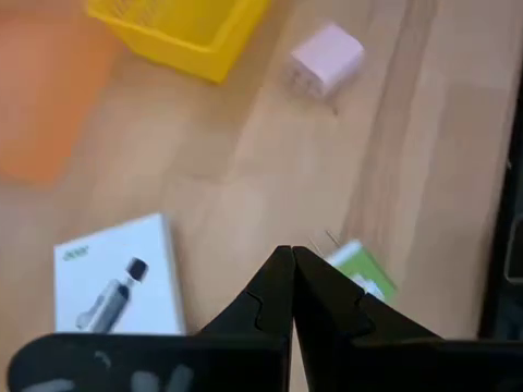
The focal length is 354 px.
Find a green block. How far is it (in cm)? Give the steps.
Pixel: (362, 270)
Endpoints: (339, 248), (394, 292)
Size in the image = sqrt((394 - 339)^2 + (292 - 248)^2) = 70 px
Real size: about 4.0 cm
Distance = focal length * real size / size in the image = 354 * 4.0 / 70 = 20.2 cm
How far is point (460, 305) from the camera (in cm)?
22.7
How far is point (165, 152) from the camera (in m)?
0.281
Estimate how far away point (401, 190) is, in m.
0.253
